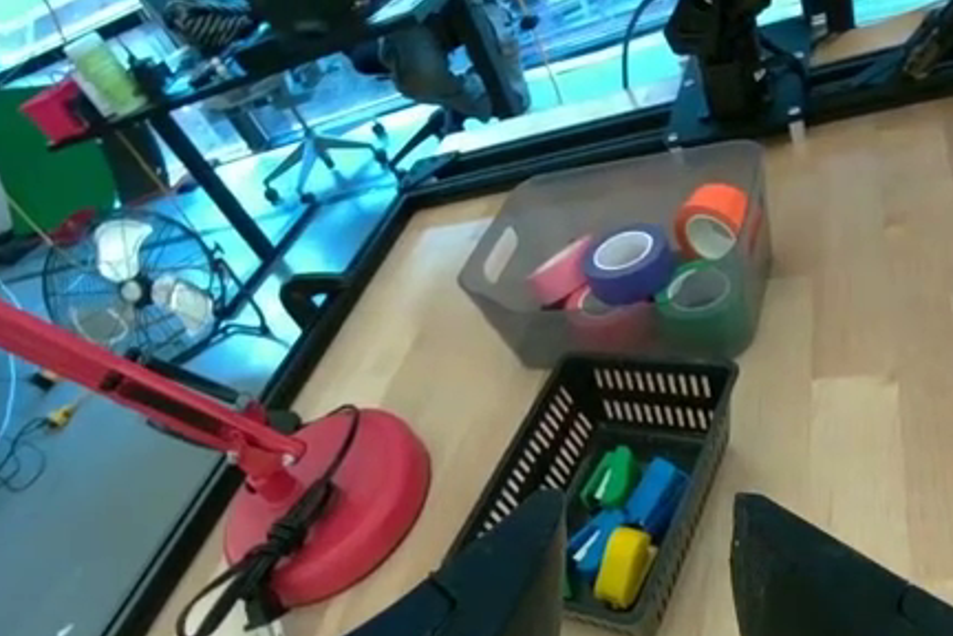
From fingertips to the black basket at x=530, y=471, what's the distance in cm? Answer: about 29.5 centimeters
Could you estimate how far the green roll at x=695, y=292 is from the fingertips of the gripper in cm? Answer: about 38.7 centimeters
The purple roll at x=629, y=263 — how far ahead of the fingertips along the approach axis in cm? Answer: about 38.8 centimeters
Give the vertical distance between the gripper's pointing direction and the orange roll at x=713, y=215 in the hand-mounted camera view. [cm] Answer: 0.7 centimeters up
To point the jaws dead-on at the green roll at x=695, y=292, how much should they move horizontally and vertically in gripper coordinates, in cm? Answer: 6.8 centimeters right, then 4.2 centimeters down
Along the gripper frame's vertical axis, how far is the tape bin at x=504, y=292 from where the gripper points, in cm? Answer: 5.1 centimeters down
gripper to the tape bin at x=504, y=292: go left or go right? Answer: left
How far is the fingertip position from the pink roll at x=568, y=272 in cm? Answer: about 42.9 centimeters
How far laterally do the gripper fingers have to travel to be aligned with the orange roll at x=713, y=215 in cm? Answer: 7.9 centimeters right
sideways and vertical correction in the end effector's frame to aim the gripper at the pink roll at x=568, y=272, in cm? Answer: 1.9 centimeters left, then 3.8 centimeters down
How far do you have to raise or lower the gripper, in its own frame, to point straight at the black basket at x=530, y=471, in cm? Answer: 12.1 centimeters down
